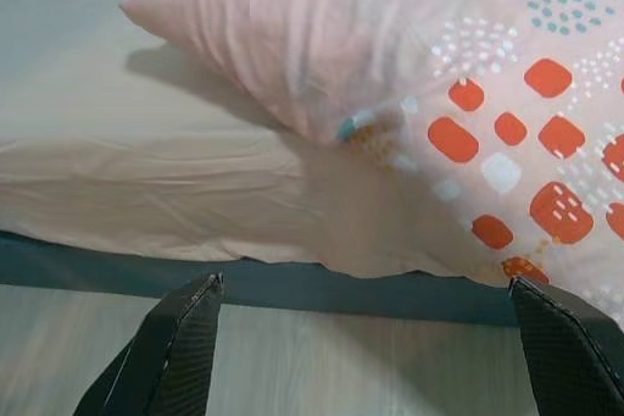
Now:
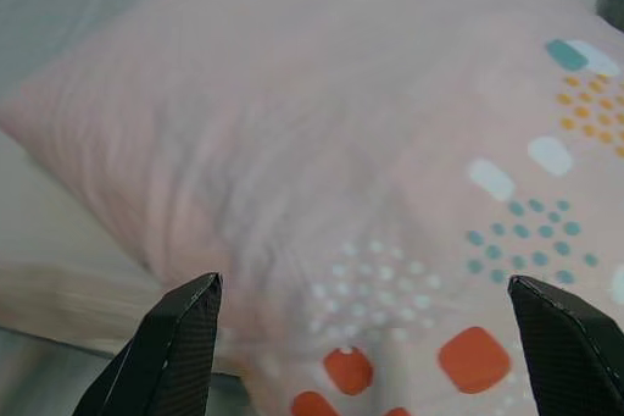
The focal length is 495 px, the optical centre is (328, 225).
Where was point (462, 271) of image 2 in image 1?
[529, 25]
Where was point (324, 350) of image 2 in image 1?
[449, 84]
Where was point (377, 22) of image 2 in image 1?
out of view
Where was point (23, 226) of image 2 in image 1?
[130, 118]
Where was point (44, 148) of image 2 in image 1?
[186, 13]
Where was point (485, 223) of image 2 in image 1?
out of view
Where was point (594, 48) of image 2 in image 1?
out of view
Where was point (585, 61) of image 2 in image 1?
out of view
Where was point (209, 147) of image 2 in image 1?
out of view
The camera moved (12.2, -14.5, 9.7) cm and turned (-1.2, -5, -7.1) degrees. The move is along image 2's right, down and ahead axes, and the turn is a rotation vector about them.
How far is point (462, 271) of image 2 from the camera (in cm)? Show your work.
Same point in image 1: (529, 25)
Lens distortion: small
Without the rotation = (529, 25) rotated by (1.2, 5, 7.1) degrees = (609, 35)
Disparity in y = 35 - 271 = -236 px
Pixels from centre = 35 - 225 = -190 px
Depth = (focal length * move down - pixels from centre * move ahead) / disparity = (495 * (-14.5) - (-190) * 9.7) / (-236) = (-7177.5 - (-1843)) / (-236) = -5334.5 / (-236) = 22.6 cm
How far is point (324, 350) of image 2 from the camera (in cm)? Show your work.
Same point in image 1: (449, 84)
Lens distortion: small
Without the rotation = (449, 84) rotated by (1.2, 5, 7.1) degrees = (515, 88)
Disparity in y = 88 - 350 = -262 px
Pixels from centre = 88 - 225 = -137 px
Depth = (focal length * move down - pixels from centre * move ahead) / disparity = (495 * (-14.5) - (-137) * 9.7) / (-262) = (-7177.5 - (-1328.9)) / (-262) = -5848.6 / (-262) = 22.3 cm
